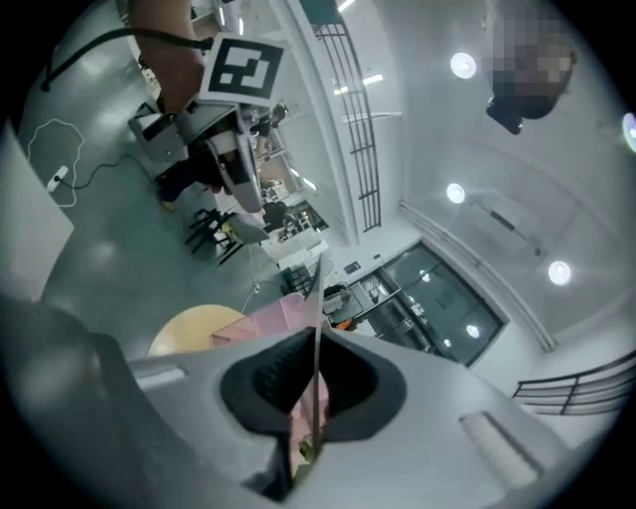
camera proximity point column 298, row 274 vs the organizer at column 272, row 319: organizer at column 272, row 319
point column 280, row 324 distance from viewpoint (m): 0.3
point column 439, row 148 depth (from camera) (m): 2.6
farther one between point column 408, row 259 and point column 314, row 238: point column 314, row 238
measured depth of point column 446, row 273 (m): 3.5
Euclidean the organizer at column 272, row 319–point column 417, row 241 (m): 5.1
